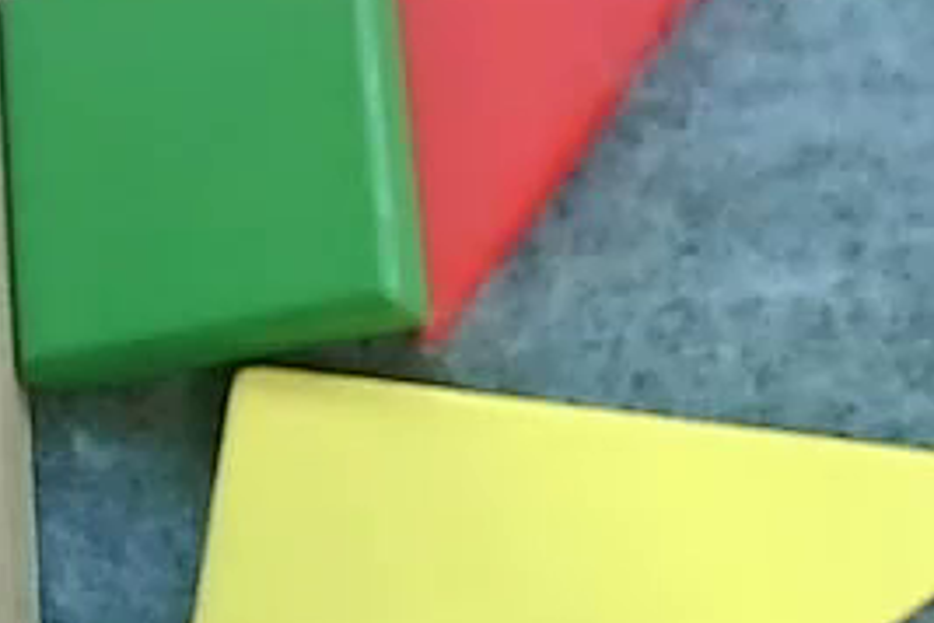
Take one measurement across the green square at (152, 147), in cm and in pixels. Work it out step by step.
Real span ≈ 3.4 cm
Opposite edges: (10, 163), (403, 119)
Span in the image = √((403 - 10)² + (163 - 119)²) = 395 px
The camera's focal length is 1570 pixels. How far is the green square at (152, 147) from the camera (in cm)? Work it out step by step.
Depth = focal length · real span / span in the image = 1570 · 3.4 / 395 = 13.5 cm
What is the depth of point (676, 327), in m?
0.136
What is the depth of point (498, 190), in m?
0.131
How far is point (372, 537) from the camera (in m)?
0.129
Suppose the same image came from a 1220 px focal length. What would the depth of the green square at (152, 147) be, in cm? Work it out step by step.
Depth = focal length · real span / span in the image = 1220 · 3.4 / 395 = 10.5 cm
